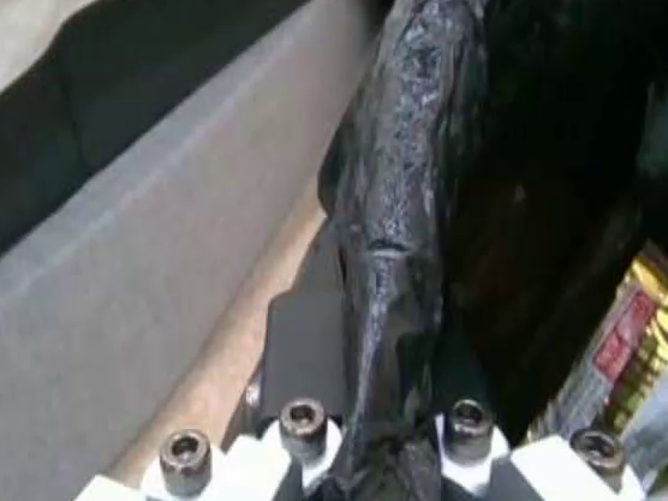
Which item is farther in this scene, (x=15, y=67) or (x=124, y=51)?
(x=124, y=51)

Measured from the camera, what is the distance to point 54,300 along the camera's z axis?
440 millimetres

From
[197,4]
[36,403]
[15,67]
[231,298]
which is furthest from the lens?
[231,298]

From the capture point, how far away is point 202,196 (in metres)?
0.58

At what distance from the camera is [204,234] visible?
1.962 ft

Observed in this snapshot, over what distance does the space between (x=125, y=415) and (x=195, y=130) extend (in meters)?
0.21

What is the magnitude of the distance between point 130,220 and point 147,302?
6.3 cm

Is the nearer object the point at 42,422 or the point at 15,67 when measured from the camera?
the point at 15,67

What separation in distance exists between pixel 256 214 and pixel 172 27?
0.21 metres

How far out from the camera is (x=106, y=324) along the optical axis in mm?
487

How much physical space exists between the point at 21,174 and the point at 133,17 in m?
0.14

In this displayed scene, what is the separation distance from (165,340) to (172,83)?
184 millimetres

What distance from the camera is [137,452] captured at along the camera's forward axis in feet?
1.75

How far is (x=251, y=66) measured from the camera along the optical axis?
66.1 centimetres

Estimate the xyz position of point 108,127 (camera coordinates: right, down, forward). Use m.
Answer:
(-0.192, -0.078, 0.492)

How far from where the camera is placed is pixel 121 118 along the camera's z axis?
50.4 centimetres

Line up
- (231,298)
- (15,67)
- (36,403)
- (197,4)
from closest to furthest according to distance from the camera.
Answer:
(15,67) → (36,403) → (197,4) → (231,298)

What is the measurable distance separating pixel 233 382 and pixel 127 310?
0.13 metres

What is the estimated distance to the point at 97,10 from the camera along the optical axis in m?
0.45

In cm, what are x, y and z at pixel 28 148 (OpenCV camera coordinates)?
(-22.5, -5.6, 42.1)

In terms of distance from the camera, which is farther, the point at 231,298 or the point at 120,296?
the point at 231,298

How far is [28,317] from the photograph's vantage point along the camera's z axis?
42.2 cm

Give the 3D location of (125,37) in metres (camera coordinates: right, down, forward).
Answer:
(-0.176, -0.134, 0.488)
